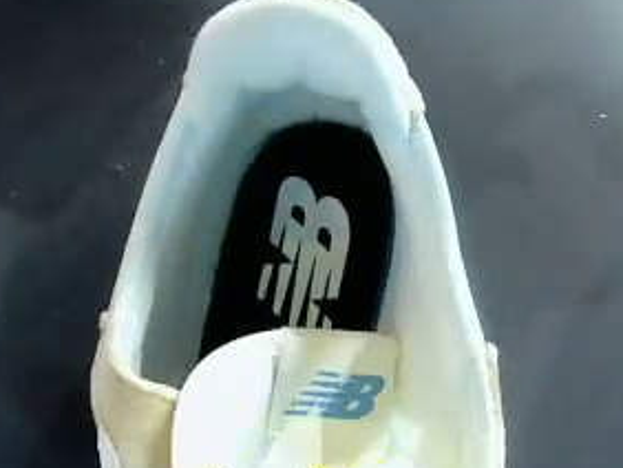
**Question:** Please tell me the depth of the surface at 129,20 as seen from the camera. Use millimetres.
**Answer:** 223 mm.

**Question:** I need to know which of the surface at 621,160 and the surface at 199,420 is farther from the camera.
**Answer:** The surface at 621,160.

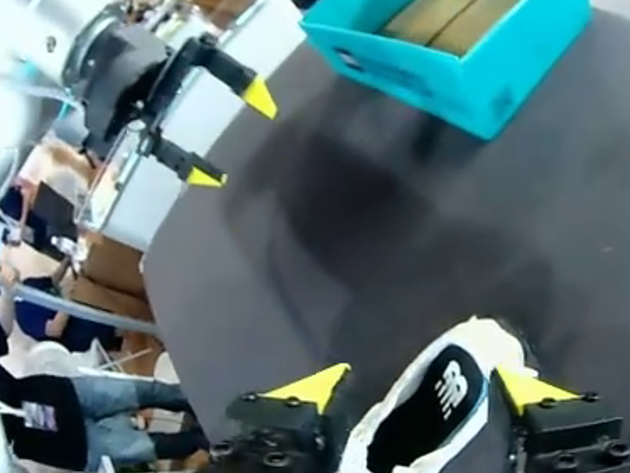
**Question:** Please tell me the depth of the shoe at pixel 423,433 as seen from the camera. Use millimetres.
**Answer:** 273 mm.

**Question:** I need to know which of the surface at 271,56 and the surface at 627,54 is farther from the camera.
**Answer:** The surface at 271,56.

